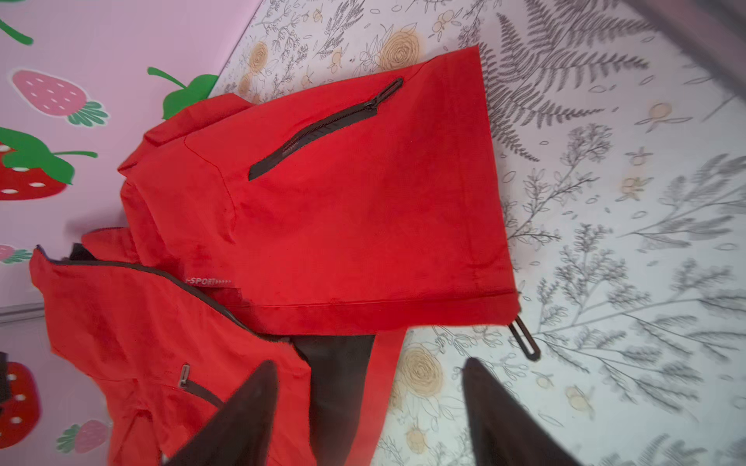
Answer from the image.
(1) What would it take, sideways and vertically, for the arm to point at the black pocket zip at (363, 110) in millimeters? Answer in JSON. Count left and up as positive.
Solution: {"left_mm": 6, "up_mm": 73}
(2) Q: lateral offset of the red jacket at (317, 204) from the end effector's fingertips. (in millimeters) Answer in JSON. Positive means left.
Solution: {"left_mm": 51}
(3) Range to the red jacket at (317, 204) in millimeters? Answer in JSON.
Solution: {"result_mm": 248}
(4) How far should the end effector advance along its axis to be level with the black pocket zip at (363, 110) in millimeters? Answer in JSON.
Solution: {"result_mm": 183}
